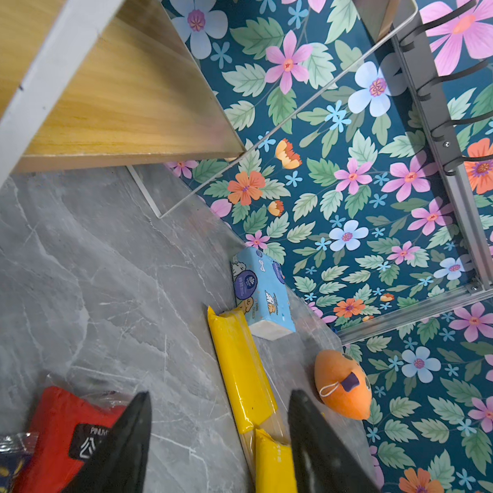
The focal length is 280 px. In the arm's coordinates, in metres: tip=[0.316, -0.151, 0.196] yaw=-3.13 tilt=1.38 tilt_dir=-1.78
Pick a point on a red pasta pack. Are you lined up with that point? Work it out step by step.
Red pasta pack: pixel (70, 423)
Going straight down, the gripper lands at: (13, 476)
Gap right in the image: about 0.021 m
Gap up in the image: about 0.031 m
Image right, in the arm's axes = (cos(yaw), sin(yaw)) = (cos(-3.13), sin(-3.13)) = (-1.000, -0.012)
Image up, in the arm's axes = (-sin(yaw), cos(yaw)) = (0.012, -1.000)
Move = gap right * image right + gap up * image up = 0.021 * (-1.000, -0.012) + 0.031 * (0.012, -1.000) = (-0.021, -0.031) m
New position = tip + move = (0.316, -0.151) + (-0.021, -0.031) = (0.295, -0.182) m
Distance to move = sqrt((-0.021)^2 + (-0.031)^2) = 0.037 m
Lined up (within 0.02 m)? 0.037 >= 0.02, so no
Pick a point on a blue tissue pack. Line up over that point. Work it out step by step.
Blue tissue pack: pixel (259, 281)
Going straight down, the gripper lands at: (13, 476)
Gap right in the image: about 0.235 m
Gap up in the image: about 0.267 m
Image right, in the arm's axes = (cos(yaw), sin(yaw)) = (cos(-3.13), sin(-3.13)) = (-1.000, -0.012)
Image up, in the arm's axes = (-sin(yaw), cos(yaw)) = (0.012, -1.000)
Move = gap right * image right + gap up * image up = 0.235 * (-1.000, -0.012) + 0.267 * (0.012, -1.000) = (-0.232, -0.270) m
New position = tip + move = (0.316, -0.151) + (-0.232, -0.270) = (0.084, -0.421) m
Distance to move = sqrt((-0.232)^2 + (-0.270)^2) = 0.356 m
Already lined up (within 0.02 m)? 0.356 >= 0.02, so no
